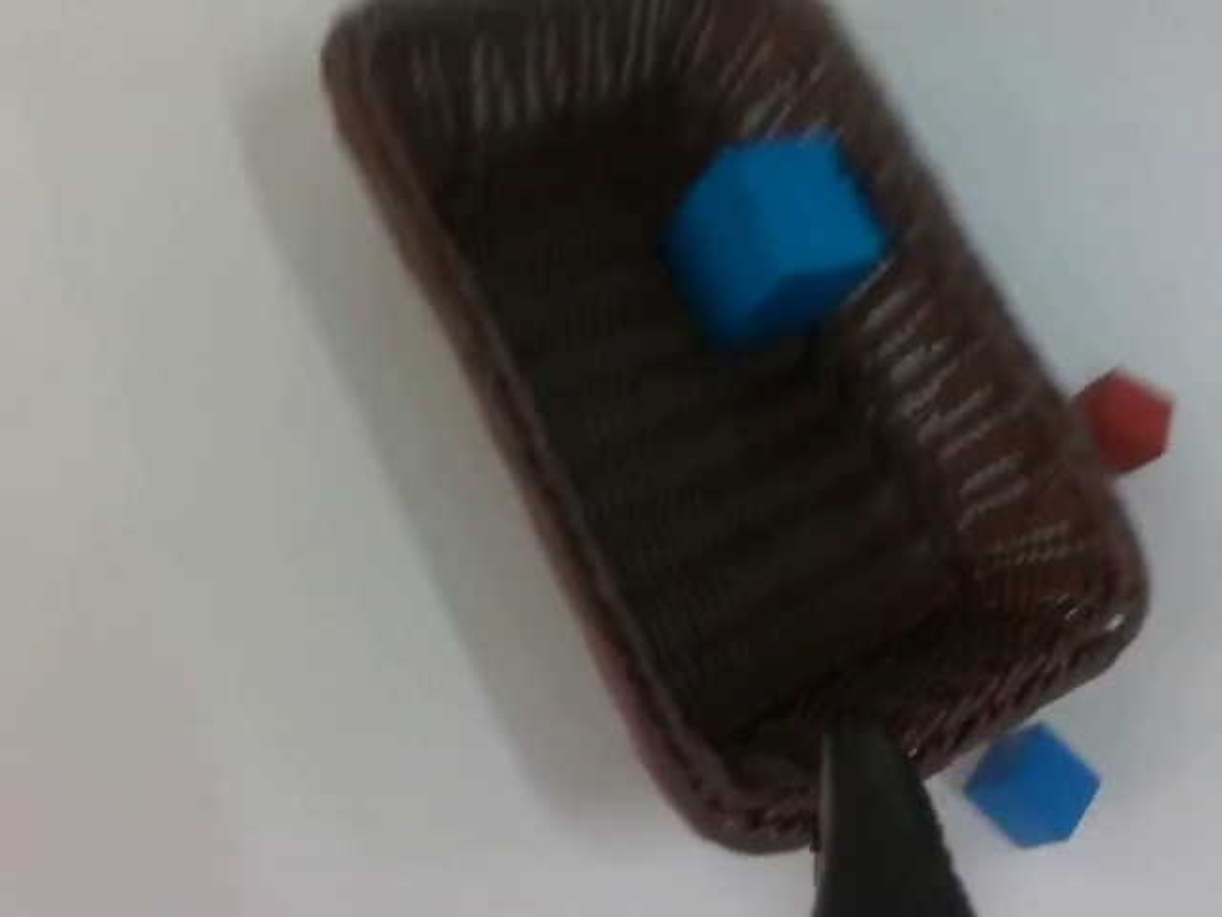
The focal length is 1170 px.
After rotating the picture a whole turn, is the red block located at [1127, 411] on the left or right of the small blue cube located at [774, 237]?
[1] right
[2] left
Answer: 1
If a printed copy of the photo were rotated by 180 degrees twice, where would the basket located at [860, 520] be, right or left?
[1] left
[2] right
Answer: 2
